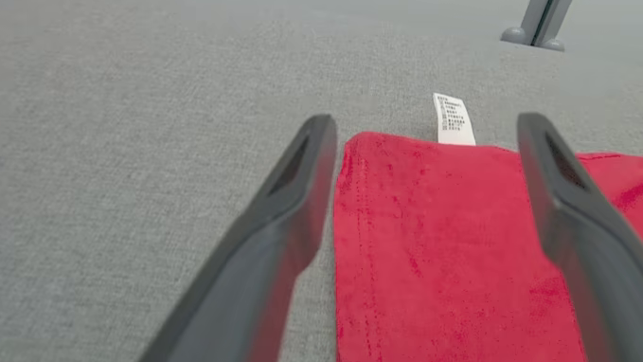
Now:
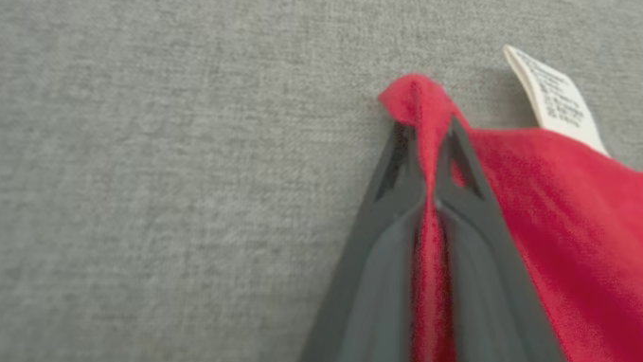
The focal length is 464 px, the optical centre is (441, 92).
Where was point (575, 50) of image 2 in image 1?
[471, 105]
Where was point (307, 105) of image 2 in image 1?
[360, 111]
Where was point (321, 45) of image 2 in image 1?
[367, 96]
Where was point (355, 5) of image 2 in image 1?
[381, 85]
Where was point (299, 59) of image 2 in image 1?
[359, 99]
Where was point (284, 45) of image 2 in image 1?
[354, 95]
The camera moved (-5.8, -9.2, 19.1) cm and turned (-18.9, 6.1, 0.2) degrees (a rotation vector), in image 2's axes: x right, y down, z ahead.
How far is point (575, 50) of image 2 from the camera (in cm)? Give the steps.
Match in image 1: (471, 105)
Lens distortion: small
Without the rotation = (471, 105) rotated by (18.9, -6.1, -0.2) degrees = (421, -53)
Parallax in x = 421 - 575 = -154 px
Pixels from centre = 421 - 441 = -20 px
Depth = (focal length * move right - pixels from centre * move ahead) / parallax = (464 * (-5.8) - (-20) * 19.1) / (-154) = (-2691.2 - (-382)) / (-154) = -2309.2 / (-154) = 15.0 cm
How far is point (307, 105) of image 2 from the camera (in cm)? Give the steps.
Match in image 1: (360, 111)
Lens distortion: small
Without the rotation = (360, 111) rotated by (18.9, -6.1, -0.2) degrees = (303, -47)
Parallax in y = -47 - 105 = -152 px
Pixels from centre = -47 - 92 = -139 px
Depth = (focal length * move down - pixels from centre * move ahead) / parallax = (464 * (-9.2) - (-139) * 19.1) / (-152) = (-4268.8 - (-2654.9)) / (-152) = -1613.9 / (-152) = 10.6 cm
